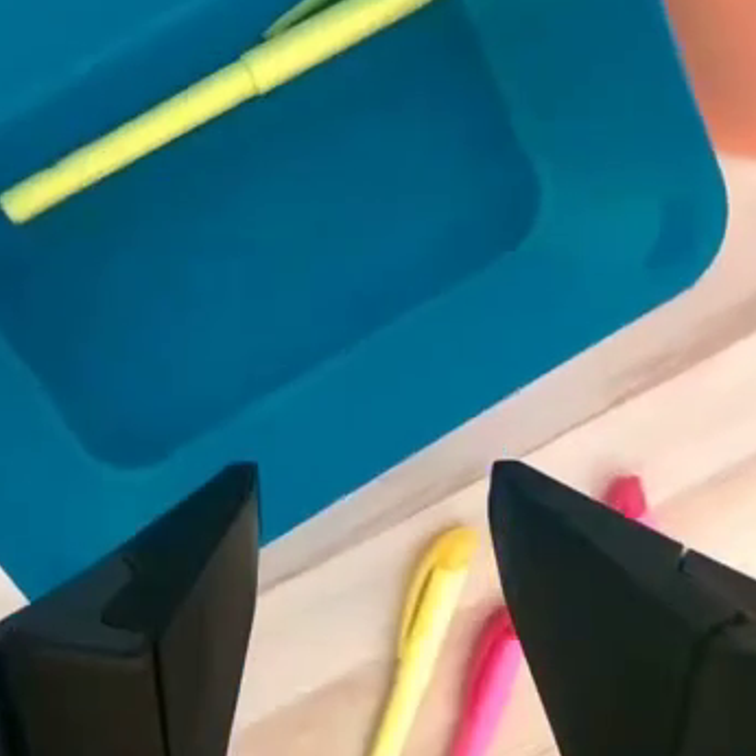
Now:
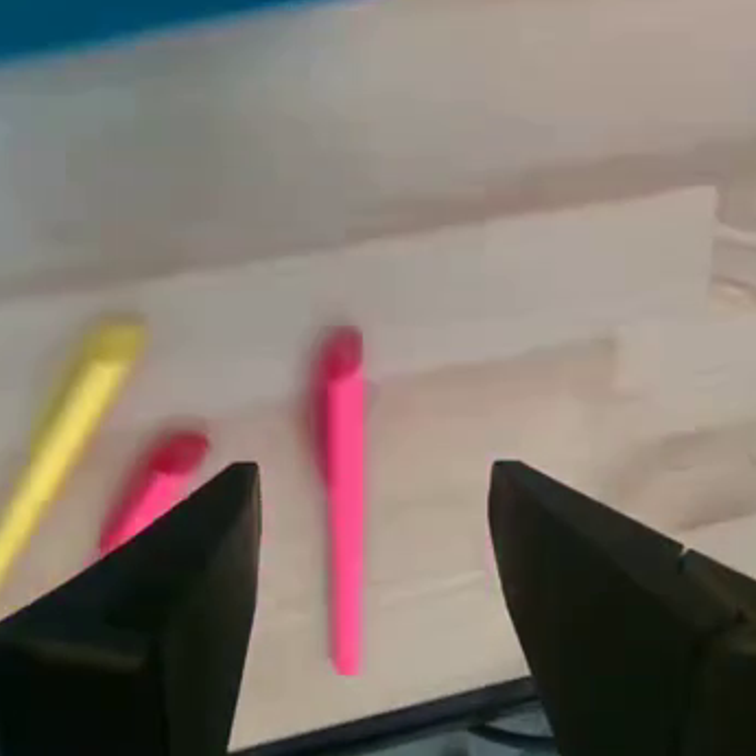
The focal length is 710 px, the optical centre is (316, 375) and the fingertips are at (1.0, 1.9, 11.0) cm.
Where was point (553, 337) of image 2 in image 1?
out of view
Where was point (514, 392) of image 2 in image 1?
out of view
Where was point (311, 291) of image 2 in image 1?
[589, 453]
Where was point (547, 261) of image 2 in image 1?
out of view
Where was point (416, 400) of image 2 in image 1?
[689, 513]
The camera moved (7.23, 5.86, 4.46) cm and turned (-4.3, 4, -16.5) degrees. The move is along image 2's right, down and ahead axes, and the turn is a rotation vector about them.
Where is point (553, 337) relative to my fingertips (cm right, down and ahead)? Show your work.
Match in image 1: out of view, so can't triangulate
Depth by eye ≈ 23.7 cm
Right of the camera = (x - centre x) * depth / focal length = (553 - 316) * 23.7 / 710 = 7.9 cm
Down from the camera = (y - centre y) * depth / focal length = (337 - 375) * 23.7 / 710 = -1.3 cm
Offset = (right, down, depth) - fingertips = (7.9, -1.3, 23.7) - (1.0, 1.9, 11.0) = (6.9, -3.2, 12.7) cm
Would the fingertips close on that exact spot? no
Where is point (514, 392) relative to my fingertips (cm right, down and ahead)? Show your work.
Match in image 1: out of view, so can't triangulate
Depth by eye ≈ 24.3 cm
Right of the camera = (x - centre x) * depth / focal length = (514 - 316) * 24.3 / 710 = 6.8 cm
Down from the camera = (y - centre y) * depth / focal length = (392 - 375) * 24.3 / 710 = 0.6 cm
Offset = (right, down, depth) - fingertips = (6.8, 0.6, 24.3) - (1.0, 1.9, 11.0) = (5.8, -1.3, 13.3) cm
Would the fingertips close on that exact spot? no
